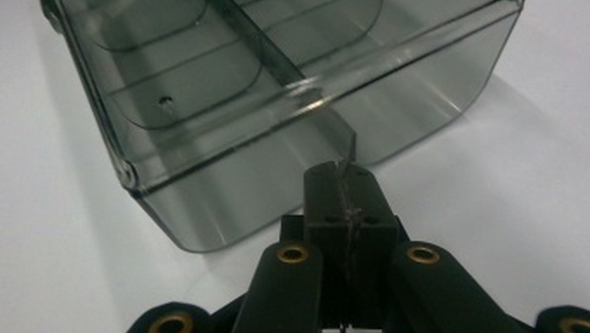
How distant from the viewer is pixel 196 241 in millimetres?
110

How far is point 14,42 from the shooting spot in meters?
0.200

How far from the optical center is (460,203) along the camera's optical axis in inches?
4.96

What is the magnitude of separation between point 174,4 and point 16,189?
4.52 inches

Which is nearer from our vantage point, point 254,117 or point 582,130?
point 254,117

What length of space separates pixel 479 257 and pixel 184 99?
0.128m

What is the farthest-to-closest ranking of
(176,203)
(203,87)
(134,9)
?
(134,9)
(203,87)
(176,203)

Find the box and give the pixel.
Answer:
(278, 82)

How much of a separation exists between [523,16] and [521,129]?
75 mm

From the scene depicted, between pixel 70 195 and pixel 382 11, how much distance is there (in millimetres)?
150

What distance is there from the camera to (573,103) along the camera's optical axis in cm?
14.9

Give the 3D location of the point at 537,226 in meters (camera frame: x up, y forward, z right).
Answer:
(-0.019, 0.120, 0.078)

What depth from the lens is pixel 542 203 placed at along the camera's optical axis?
4.88 inches

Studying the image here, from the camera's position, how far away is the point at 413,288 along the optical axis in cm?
6.1

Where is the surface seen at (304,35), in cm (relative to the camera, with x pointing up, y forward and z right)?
(6.3, 18.2, 0.5)

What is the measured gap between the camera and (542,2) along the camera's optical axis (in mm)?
188

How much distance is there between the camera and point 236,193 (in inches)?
4.04

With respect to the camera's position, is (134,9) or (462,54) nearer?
(462,54)
